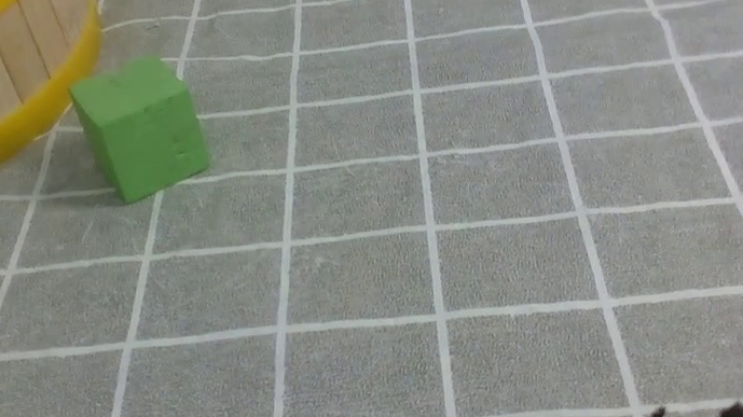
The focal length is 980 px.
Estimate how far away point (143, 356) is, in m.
0.302
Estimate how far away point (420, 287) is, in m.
0.306
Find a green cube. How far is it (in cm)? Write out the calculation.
Position in the image: (140, 126)
Opposite edges: (118, 68), (169, 186)
Apparent span = sqrt((169 - 118)^2 + (186 - 68)^2) = 129 px
Physical span: about 4.6 cm
Depth = focal length * physical span / apparent span = 980 * 4.6 / 129 = 34.9 cm
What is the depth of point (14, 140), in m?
0.391
